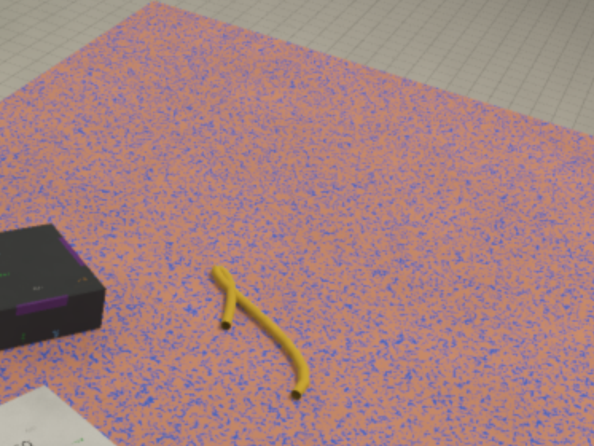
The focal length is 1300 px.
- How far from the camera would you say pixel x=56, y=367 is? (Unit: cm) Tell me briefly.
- Close to 67.4 centimeters.
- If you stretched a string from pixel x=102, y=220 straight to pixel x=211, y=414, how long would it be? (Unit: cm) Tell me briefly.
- ~18.7 centimeters
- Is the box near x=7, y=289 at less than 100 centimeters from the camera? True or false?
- true
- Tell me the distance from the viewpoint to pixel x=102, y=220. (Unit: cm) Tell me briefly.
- Somewhere near 80.5 centimeters.
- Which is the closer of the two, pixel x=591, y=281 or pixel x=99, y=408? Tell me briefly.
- Pixel x=99, y=408 sits closer.
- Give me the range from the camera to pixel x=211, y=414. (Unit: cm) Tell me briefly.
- Looks like 66.6 centimeters.
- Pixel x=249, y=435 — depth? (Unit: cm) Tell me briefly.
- Around 65.8 centimeters.
